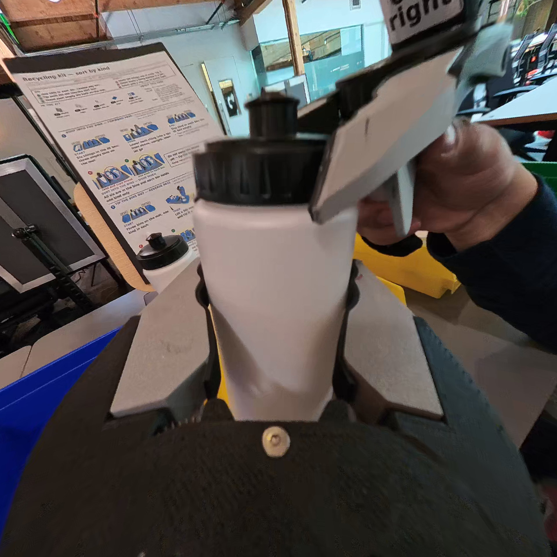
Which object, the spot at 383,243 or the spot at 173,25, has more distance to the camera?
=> The spot at 173,25
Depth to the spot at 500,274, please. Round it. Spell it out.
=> Twenty centimetres
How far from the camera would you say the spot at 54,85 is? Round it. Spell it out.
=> Forty-two centimetres
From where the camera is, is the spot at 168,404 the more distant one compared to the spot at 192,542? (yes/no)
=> Yes
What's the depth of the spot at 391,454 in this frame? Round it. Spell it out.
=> Five centimetres
